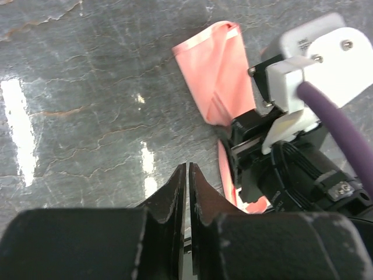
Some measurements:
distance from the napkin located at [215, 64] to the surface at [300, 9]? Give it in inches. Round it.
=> about 6 inches
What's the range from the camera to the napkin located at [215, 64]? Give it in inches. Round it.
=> about 10 inches
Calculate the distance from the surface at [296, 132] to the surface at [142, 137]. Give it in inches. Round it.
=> about 6 inches
